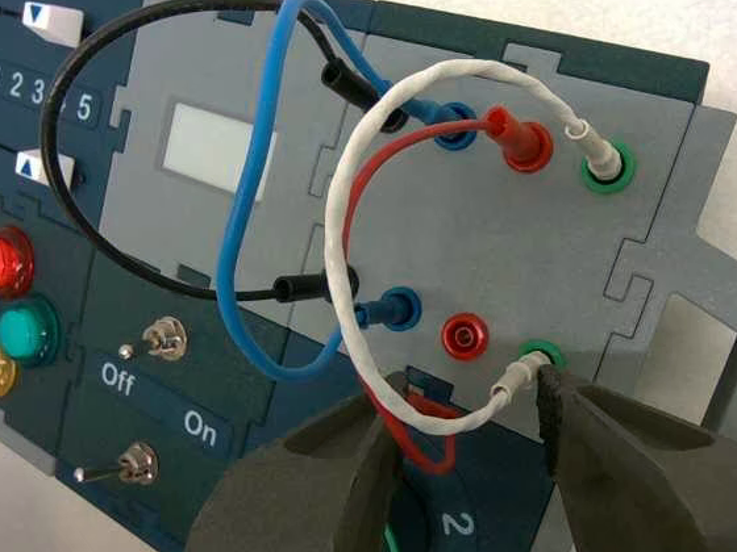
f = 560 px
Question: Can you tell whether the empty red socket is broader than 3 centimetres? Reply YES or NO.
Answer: NO.

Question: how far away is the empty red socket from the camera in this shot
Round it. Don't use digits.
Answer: Sixteen centimetres.

